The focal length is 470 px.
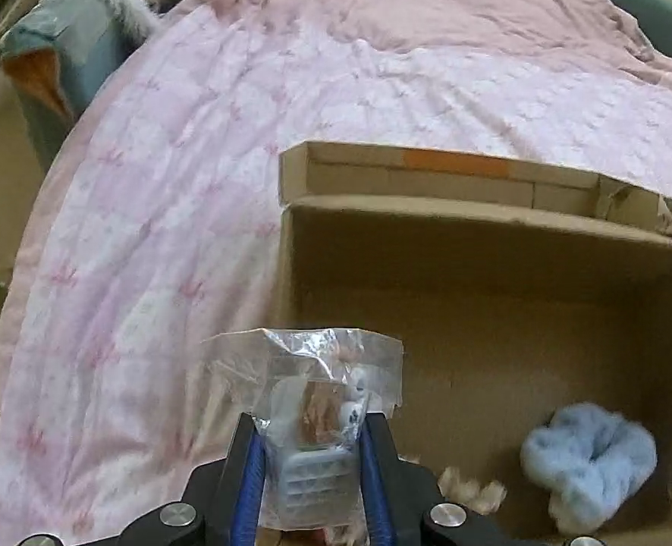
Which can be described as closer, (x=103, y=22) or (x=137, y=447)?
(x=137, y=447)

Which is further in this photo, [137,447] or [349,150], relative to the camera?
[349,150]

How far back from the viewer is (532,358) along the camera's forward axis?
1.026ft

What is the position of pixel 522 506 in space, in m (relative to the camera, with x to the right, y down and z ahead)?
(0.127, 0.154, 0.266)

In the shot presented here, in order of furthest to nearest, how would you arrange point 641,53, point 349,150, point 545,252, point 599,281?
point 641,53, point 349,150, point 599,281, point 545,252

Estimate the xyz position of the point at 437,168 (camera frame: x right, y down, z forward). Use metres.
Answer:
(0.091, -0.094, 0.405)

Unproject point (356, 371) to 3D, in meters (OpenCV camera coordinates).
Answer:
(0.005, 0.025, 0.116)

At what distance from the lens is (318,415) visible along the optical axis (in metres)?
0.106

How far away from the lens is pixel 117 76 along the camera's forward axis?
0.471 meters

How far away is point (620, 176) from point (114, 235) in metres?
0.619

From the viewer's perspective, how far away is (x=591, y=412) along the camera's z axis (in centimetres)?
27.2

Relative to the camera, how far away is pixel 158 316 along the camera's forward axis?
1.114 feet

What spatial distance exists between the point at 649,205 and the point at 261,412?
357 millimetres

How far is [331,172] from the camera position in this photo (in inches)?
15.99

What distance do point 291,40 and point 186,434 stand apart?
0.638 meters

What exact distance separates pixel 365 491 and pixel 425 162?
1.156ft

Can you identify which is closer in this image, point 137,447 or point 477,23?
point 137,447

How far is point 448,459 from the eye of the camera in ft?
0.928

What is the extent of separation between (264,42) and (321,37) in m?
0.116

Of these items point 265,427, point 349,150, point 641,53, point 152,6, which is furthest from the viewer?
point 641,53

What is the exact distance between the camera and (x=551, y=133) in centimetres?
60.6

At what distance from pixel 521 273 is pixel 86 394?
31.7 centimetres

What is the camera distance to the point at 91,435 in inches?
11.11
